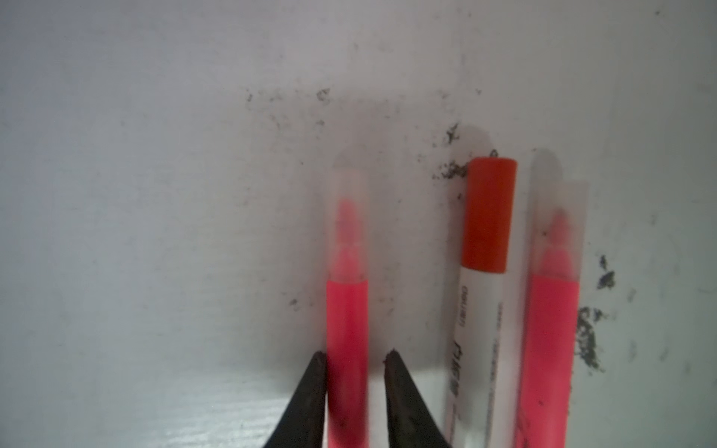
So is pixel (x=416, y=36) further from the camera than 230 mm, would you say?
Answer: no
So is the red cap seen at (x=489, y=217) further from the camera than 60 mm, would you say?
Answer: yes
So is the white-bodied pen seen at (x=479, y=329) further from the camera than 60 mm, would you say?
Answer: yes
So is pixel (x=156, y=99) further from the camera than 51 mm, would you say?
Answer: yes
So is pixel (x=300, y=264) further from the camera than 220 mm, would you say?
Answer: no
